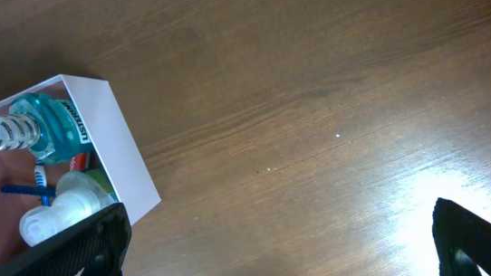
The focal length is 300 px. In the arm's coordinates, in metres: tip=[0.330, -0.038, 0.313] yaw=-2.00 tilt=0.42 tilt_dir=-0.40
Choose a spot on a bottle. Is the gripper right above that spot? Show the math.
Bottle: pixel (42, 128)
Spot straight below the gripper: (273, 135)
Offset right in the picture ≈ -0.226 m
Offset up in the picture ≈ 0.016 m
Picture right, in the arm's axes = (cos(yaw), sin(yaw)) = (cos(-2.00), sin(-2.00)) = (-0.416, -0.909)
Picture up, in the arm's axes = (-sin(yaw), cos(yaw)) = (0.909, -0.416)
Move = offset right × picture right + offset up × picture up = -0.226 × (-0.416, -0.909) + 0.016 × (0.909, -0.416) = (0.109, 0.199) m
New position = tip + move = (0.330, -0.038) + (0.109, 0.199) = (0.439, 0.161) m
Length of the move = √(0.109² + 0.199²) = 0.227 m
Lined up (within 0.02 m)? 0.227 ≥ 0.02, so no
